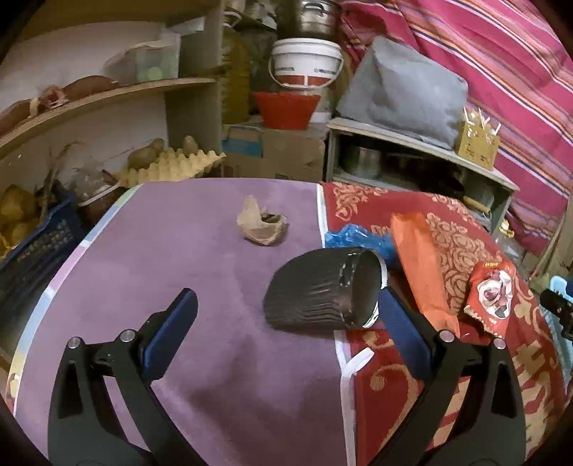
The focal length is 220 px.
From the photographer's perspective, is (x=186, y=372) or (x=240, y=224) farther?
(x=240, y=224)

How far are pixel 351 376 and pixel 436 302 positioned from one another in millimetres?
109

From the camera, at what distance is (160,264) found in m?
0.219

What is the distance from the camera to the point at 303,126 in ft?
2.290

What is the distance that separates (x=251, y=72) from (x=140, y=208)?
33.93 inches

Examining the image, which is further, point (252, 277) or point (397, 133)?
point (397, 133)

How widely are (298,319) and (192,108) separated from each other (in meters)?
0.767

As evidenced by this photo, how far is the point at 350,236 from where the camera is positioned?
220 mm

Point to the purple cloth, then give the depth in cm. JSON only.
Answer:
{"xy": [178, 251], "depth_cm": 23.9}

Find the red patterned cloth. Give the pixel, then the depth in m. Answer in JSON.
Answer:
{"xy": [466, 232], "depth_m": 0.291}

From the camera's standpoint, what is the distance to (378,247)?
0.221 meters

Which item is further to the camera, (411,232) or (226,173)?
(226,173)

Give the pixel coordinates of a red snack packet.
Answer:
(493, 298)

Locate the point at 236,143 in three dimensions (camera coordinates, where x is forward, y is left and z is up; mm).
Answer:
(689, 168, 282)

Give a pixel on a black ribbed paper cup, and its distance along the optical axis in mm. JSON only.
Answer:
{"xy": [322, 290], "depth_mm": 133}

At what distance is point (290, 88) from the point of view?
29.94 inches

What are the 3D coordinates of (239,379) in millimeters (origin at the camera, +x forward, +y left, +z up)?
(132, 35, -111)

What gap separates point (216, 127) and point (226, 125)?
3.6cm

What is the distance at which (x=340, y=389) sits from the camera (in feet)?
0.419

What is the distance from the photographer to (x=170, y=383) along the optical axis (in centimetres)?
11.9

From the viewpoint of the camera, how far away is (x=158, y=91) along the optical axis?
1.760ft

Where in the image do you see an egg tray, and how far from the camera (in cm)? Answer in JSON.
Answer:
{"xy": [172, 165], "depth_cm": 60.1}

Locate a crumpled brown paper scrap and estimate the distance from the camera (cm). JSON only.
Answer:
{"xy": [261, 223], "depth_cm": 23.6}
